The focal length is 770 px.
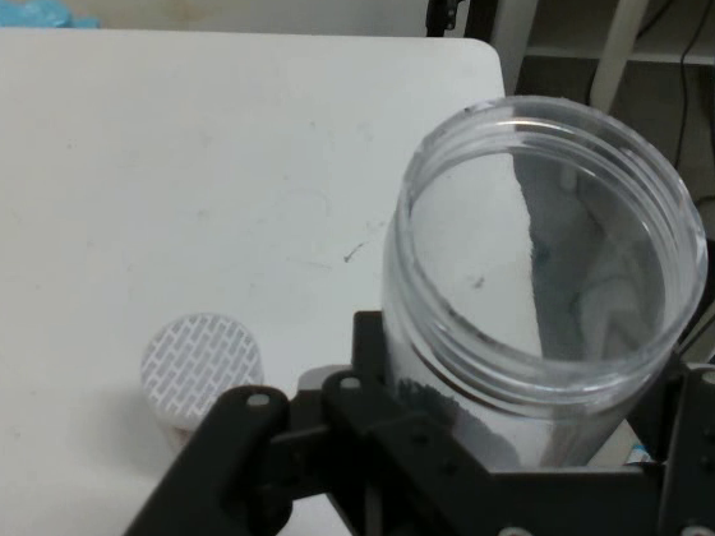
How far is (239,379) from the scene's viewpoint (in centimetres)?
41.9

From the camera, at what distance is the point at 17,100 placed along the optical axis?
701 mm

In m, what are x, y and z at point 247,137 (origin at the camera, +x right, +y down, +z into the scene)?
(-0.097, -0.116, 0.682)

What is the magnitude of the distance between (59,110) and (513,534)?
0.68 meters

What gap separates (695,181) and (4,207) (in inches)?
46.14

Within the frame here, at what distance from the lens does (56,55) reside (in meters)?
0.73

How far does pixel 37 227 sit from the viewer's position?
2.039ft

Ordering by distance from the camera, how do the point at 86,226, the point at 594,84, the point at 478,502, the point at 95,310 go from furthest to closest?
the point at 594,84 > the point at 86,226 > the point at 95,310 > the point at 478,502

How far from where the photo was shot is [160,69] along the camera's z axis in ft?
2.38

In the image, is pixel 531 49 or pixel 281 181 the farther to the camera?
pixel 531 49

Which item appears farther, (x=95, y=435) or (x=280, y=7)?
(x=280, y=7)

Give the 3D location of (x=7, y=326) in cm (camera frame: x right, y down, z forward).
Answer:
(-25.4, 4.2, 57.1)

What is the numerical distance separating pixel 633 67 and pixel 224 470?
159.8 centimetres

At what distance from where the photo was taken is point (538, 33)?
1.27 meters

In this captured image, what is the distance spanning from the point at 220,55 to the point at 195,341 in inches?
15.55

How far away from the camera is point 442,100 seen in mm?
715

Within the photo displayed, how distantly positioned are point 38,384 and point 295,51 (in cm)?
38.8

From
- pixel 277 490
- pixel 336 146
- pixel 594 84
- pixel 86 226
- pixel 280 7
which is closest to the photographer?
pixel 277 490

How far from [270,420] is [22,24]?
0.84 m

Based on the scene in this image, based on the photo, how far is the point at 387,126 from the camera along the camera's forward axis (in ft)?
2.27

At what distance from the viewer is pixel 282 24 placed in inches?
41.68

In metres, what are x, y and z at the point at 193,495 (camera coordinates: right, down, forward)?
(-0.023, 0.032, 0.111)
